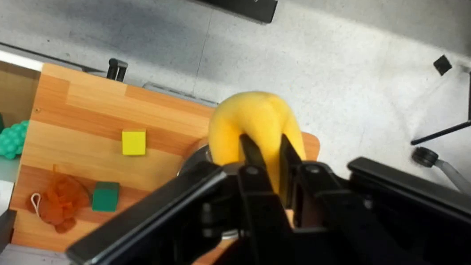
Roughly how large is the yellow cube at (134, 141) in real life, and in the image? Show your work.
Real size: about 3.3 cm
Opposite edges: (134, 130), (134, 155)
Size in the image = 155 - 130 = 25 px
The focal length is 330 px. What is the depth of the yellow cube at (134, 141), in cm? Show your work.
Distance from the camera = focal length * real size / size in the image = 330 * 3.3 / 25 = 43.6 cm
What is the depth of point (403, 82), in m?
1.136
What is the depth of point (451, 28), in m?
1.130
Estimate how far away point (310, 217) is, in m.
0.114
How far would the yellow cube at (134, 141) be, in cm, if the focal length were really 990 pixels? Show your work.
Distance from the camera = focal length * real size / size in the image = 990 * 3.3 / 25 = 130.7 cm
